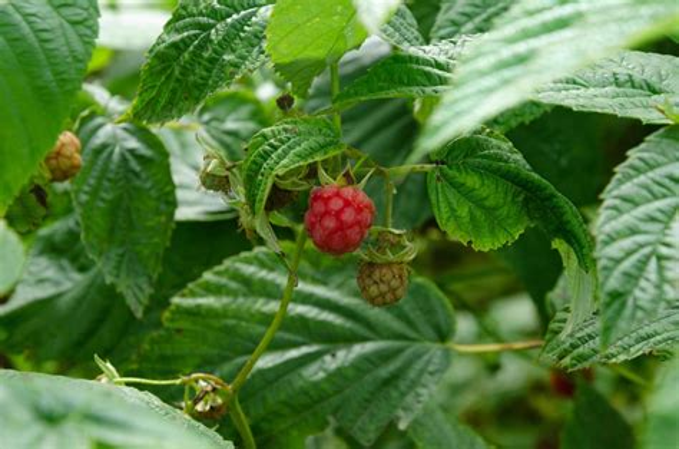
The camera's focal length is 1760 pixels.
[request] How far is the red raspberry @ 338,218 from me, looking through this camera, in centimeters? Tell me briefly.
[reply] Estimated at 42.4 cm.
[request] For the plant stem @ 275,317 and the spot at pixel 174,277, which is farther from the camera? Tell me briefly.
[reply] The spot at pixel 174,277, I'd say.
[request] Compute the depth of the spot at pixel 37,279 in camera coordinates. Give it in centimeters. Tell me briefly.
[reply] Roughly 59.0 cm.
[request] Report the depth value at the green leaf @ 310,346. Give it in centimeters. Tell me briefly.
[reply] Approximately 53.7 cm.
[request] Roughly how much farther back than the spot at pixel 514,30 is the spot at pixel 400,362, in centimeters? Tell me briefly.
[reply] 20.0 cm more distance.
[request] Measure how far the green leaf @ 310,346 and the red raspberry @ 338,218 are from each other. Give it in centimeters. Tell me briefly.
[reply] Best guess: 12.0 cm.
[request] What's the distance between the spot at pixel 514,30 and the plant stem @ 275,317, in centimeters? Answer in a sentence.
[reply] The distance is about 14.8 cm.
